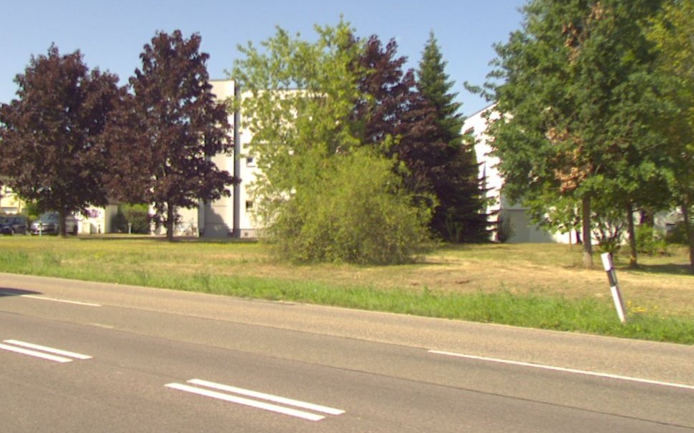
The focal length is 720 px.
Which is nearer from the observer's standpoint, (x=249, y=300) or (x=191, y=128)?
(x=249, y=300)

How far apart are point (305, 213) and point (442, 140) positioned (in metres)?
21.0

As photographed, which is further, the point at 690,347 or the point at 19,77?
the point at 19,77

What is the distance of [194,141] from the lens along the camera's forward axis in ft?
102

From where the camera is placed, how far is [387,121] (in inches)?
1631

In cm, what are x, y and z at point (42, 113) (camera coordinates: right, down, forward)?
(-1679, -557, 3737)

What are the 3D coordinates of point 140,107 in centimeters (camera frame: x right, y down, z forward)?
(-945, -488, 3176)

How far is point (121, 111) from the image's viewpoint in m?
33.8

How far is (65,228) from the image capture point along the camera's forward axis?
38.5 meters

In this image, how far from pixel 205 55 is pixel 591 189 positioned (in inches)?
842

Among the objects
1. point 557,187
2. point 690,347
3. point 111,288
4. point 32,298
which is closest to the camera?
point 690,347

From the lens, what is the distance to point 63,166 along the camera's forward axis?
3605 cm

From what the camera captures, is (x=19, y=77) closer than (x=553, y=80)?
No

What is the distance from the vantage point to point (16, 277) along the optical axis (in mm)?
10779

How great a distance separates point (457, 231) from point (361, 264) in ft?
68.5

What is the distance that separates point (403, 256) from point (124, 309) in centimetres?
1040

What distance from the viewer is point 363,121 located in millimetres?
31443

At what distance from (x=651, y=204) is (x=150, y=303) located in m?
20.1

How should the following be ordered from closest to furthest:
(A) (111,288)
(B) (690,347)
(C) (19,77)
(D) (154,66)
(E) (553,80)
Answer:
(B) (690,347) → (A) (111,288) → (E) (553,80) → (D) (154,66) → (C) (19,77)

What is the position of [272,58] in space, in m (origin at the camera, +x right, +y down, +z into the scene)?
(-3.04, -6.24, 28.88)

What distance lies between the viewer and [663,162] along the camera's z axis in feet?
67.5

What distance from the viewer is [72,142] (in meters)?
37.3

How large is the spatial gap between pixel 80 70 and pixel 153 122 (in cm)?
887
